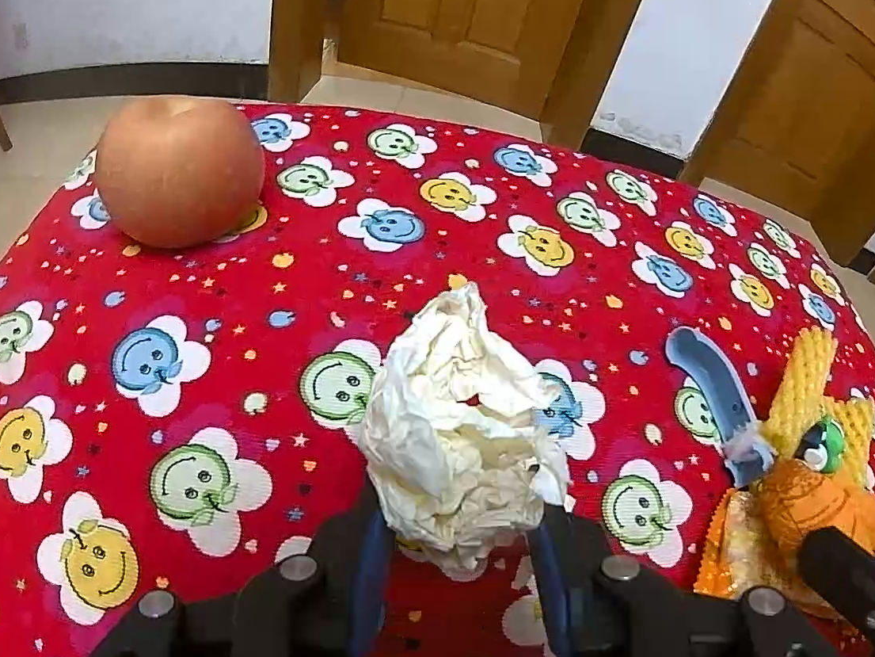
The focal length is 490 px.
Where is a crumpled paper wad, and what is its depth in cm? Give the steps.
Location: (465, 438)
Edges: (389, 349), (525, 532)
Apparent size = √((525 - 389)² + (532 - 349)²) = 228 px
Physical size ≈ 4.8 cm
Distance = focal length · physical size / apparent size = 490 · 4.8 / 228 = 10.3 cm
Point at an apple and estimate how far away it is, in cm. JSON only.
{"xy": [180, 173], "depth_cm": 15.2}
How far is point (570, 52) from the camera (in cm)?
124.9
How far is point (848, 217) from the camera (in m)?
1.51
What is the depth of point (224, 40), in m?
1.10
